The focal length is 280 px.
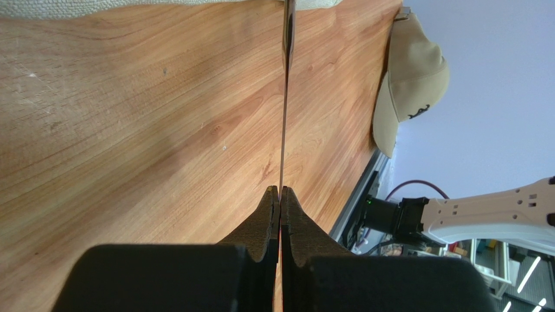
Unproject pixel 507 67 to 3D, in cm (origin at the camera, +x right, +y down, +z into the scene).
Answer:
(45.5, -18.3, 56.0)

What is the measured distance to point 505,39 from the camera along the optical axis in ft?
1.767

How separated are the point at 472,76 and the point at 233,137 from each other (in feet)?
2.016

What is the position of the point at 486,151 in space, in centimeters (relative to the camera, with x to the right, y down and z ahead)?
(48.4, -1.7, 65.9)

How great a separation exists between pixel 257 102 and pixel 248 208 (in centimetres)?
8.5

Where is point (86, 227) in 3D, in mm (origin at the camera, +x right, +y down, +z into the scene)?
(-86, 30, 122)

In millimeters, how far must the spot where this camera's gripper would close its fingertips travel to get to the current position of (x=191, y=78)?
80

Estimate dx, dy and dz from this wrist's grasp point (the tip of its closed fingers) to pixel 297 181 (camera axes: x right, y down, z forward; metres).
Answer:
(0.017, 0.005, 0.149)

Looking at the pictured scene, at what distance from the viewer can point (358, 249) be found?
569mm

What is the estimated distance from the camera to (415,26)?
483 millimetres

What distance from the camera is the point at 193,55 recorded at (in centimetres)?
15.3

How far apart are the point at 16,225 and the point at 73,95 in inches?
2.04

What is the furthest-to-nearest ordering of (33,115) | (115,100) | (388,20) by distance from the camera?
1. (388,20)
2. (115,100)
3. (33,115)

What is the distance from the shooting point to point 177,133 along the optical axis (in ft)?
0.505

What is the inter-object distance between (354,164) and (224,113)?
0.336 metres

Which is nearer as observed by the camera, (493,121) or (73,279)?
(73,279)

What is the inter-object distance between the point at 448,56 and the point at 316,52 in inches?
18.32

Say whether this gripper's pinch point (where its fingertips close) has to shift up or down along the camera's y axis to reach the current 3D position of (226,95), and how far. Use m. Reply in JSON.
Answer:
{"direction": "up", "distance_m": 0.060}

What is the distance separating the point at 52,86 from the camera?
0.335 feet

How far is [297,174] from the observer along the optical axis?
0.295 m

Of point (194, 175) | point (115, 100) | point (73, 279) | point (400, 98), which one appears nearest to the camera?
point (73, 279)

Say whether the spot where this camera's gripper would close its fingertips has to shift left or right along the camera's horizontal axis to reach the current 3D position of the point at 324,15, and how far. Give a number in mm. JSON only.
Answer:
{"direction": "right", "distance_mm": 43}

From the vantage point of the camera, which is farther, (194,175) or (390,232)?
(390,232)

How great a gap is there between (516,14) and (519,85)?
13.9 cm

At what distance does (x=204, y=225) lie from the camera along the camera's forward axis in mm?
188

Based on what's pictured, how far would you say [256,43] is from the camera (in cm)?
19.7

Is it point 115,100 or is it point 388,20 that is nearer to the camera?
point 115,100
